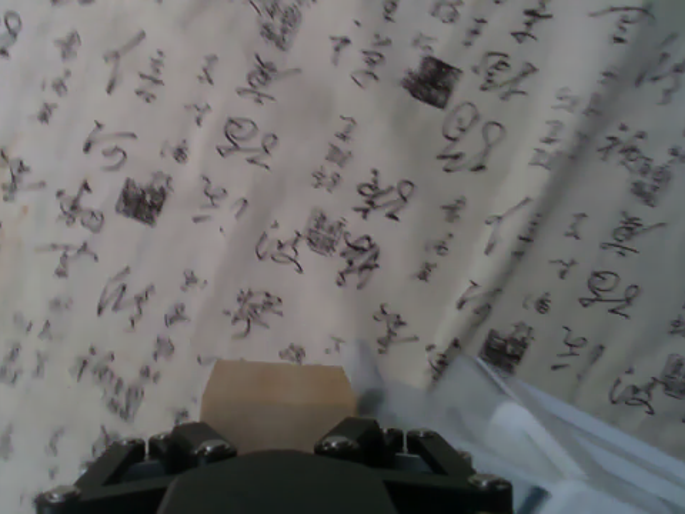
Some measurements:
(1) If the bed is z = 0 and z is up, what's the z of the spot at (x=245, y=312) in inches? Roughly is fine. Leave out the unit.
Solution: 0
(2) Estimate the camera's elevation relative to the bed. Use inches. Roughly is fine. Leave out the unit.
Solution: 19
